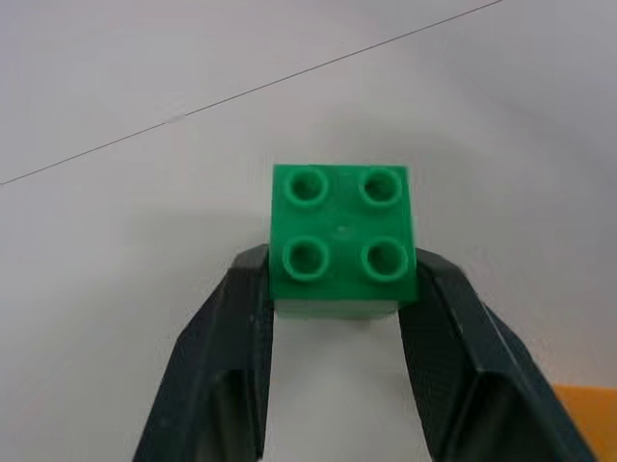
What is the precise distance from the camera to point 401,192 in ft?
0.266

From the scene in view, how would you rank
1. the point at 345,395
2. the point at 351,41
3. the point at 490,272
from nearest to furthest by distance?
the point at 345,395 < the point at 490,272 < the point at 351,41

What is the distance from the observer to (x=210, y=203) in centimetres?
13.2

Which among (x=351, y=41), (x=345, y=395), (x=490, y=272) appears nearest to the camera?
(x=345, y=395)

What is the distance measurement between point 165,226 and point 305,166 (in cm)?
6.7

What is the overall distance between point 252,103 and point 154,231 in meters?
0.063

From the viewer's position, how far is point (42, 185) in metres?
0.139

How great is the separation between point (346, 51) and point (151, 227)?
10.6 centimetres

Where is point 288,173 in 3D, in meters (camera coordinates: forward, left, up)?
(0.082, 0.004, 0.013)

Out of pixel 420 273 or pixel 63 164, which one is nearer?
pixel 420 273

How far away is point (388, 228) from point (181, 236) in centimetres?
7.3

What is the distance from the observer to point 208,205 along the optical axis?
0.131 meters

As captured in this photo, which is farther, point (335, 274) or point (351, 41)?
point (351, 41)

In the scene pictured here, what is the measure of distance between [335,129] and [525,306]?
0.088 m

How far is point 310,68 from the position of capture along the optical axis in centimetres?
15.6

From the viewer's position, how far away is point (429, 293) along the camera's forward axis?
7.4cm

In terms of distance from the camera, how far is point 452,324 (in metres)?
0.064

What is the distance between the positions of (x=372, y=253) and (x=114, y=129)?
121 millimetres

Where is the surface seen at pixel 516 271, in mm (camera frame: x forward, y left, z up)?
(118, -65, -12)

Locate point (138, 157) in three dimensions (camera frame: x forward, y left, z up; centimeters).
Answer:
(14.2, 6.4, 2.8)

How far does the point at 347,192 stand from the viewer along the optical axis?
0.083 m

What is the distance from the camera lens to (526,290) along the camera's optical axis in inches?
4.58

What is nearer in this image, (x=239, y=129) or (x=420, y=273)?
(x=420, y=273)
